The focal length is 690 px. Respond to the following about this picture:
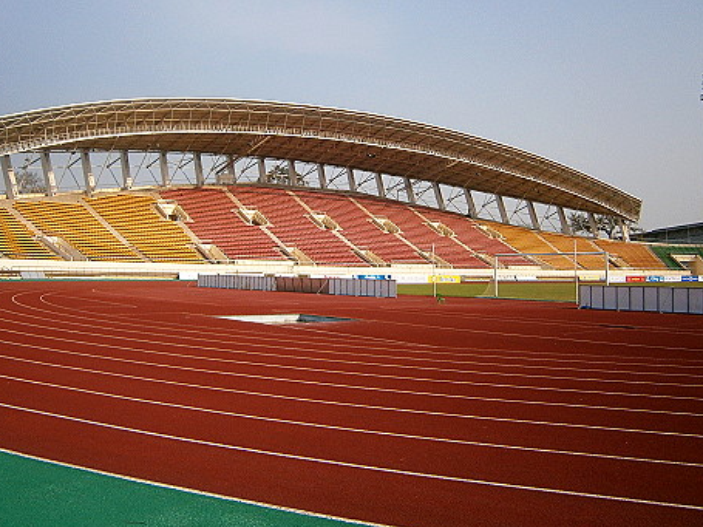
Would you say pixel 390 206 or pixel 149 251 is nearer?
pixel 149 251

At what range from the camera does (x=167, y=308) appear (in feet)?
69.4

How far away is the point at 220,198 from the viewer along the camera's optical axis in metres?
52.5

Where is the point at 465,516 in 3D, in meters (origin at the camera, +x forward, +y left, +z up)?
(4.56, -0.74, -1.64)

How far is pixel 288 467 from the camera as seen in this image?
5.50 m

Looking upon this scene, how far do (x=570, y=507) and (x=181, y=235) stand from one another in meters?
44.4

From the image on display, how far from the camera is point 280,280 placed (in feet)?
111

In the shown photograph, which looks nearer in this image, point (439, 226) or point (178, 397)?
point (178, 397)

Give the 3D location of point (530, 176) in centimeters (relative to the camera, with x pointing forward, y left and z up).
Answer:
(6006, -1548, 751)

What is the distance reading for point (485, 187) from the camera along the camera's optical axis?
63947 millimetres

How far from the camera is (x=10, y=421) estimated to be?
21.8ft

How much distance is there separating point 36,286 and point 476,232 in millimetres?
39364

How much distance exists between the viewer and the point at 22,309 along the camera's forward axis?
1868 cm

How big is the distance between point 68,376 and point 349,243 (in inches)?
1670

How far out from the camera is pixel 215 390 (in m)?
8.48

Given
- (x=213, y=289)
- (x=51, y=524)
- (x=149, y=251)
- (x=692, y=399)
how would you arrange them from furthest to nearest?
(x=149, y=251)
(x=213, y=289)
(x=692, y=399)
(x=51, y=524)

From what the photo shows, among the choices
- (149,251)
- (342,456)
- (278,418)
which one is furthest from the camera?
(149,251)

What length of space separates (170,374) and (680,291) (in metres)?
19.3

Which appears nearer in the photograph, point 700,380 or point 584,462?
point 584,462

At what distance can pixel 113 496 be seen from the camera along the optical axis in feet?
15.3

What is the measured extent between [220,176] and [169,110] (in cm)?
1169

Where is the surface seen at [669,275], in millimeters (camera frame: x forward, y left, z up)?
(55903, -25220, -944)

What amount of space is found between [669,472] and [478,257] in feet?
164
